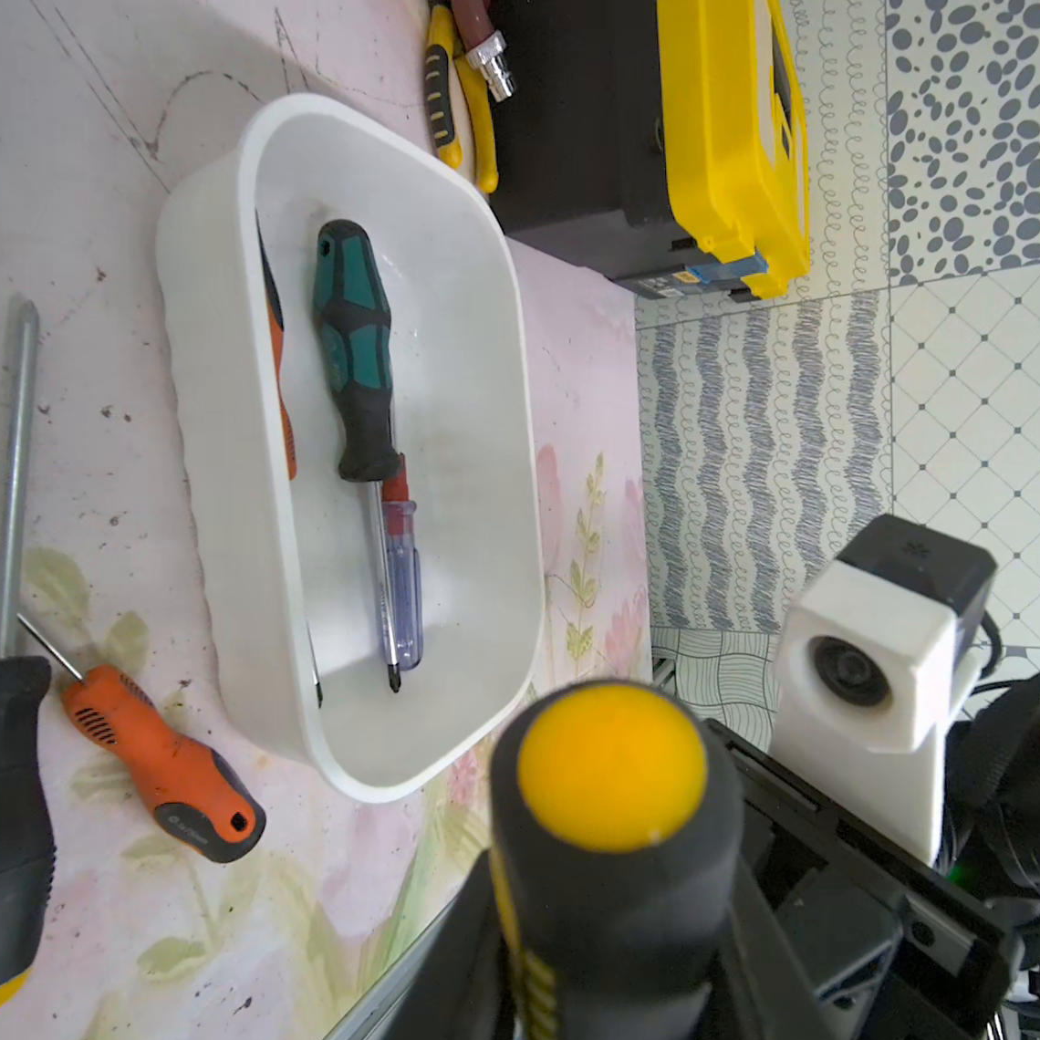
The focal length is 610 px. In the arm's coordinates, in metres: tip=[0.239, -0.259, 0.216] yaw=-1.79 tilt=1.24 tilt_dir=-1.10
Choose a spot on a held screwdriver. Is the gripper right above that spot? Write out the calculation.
Held screwdriver: at (612, 855)
Going straight down, the gripper lands at: (1, 784)
Error right in the picture ≈ -0.038 m, after correcting for the viewing angle (in raw pixels, the point is right of the landing spot)
Error up in the picture ≈ 0.015 m, after correcting for the viewing angle (in raw pixels, the point is below the landing spot)
Picture right, in the arm's axes = (cos(yaw), sin(yaw)) = (cos(-1.79), sin(-1.79)) = (-0.217, -0.976)
Picture up, in the arm's axes = (-sin(yaw), cos(yaw)) = (0.976, -0.217)
Move = error right × picture right + error up × picture up = -0.038 × (-0.217, -0.976) + 0.015 × (0.976, -0.217) = (0.023, 0.034) m
Target = tip + move = (0.239, -0.259) + (0.023, 0.034) = (0.262, -0.225) m
Length of the move = √(0.023² + 0.034²) = 0.041 m
Lined up (within 0.02 m)? 0.041 ≥ 0.02, so no
